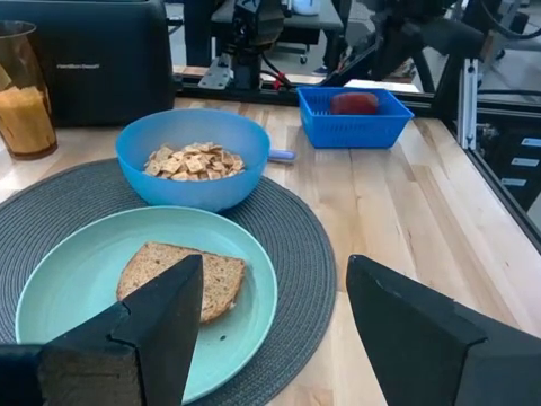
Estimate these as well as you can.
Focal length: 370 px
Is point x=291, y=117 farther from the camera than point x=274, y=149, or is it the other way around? point x=291, y=117
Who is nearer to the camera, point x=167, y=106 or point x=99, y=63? point x=99, y=63
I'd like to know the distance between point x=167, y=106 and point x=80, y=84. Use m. roughly 0.131 m
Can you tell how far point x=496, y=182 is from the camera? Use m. roughly 0.504 m
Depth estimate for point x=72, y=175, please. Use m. roughly 0.446 m
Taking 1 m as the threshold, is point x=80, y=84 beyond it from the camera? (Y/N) N
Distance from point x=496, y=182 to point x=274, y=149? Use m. roughly 0.298 m
